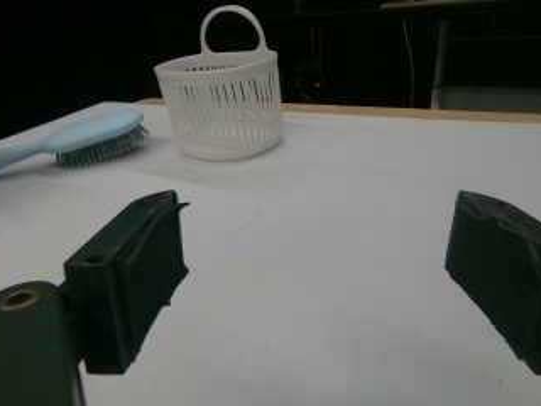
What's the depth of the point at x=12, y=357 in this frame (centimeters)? 5.1 cm
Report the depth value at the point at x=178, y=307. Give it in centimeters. 21.5 cm
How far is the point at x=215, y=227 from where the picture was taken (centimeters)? 28.5 cm
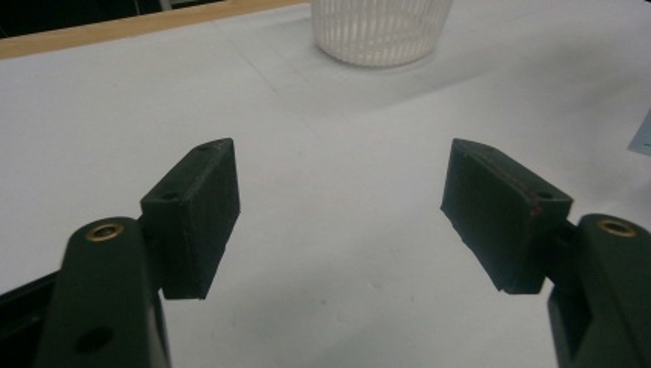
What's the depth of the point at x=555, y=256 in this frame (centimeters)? 7.6 cm
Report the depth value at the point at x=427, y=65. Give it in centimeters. 31.1 cm
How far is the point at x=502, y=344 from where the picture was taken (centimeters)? 15.0 cm
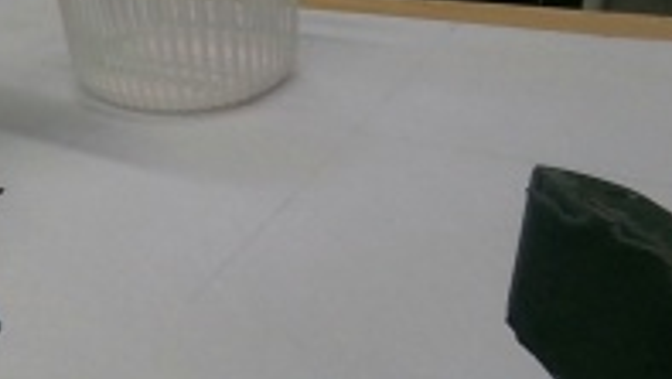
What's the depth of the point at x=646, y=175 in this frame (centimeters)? 31.0 cm
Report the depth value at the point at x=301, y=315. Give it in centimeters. 23.8 cm
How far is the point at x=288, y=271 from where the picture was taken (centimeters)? 25.8 cm
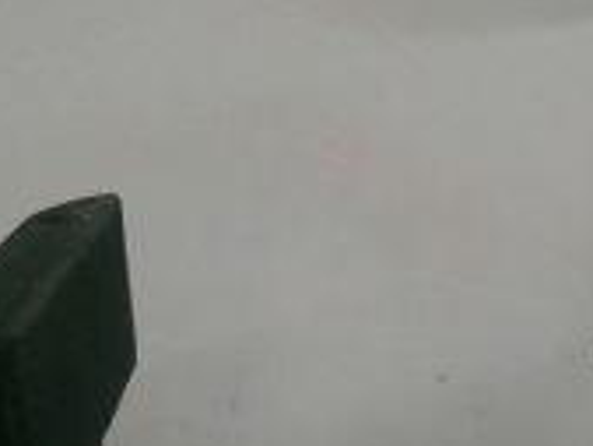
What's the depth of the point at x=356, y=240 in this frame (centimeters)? 18.1 cm
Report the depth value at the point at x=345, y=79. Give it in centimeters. 23.4 cm
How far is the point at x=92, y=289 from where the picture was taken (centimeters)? 9.5 cm
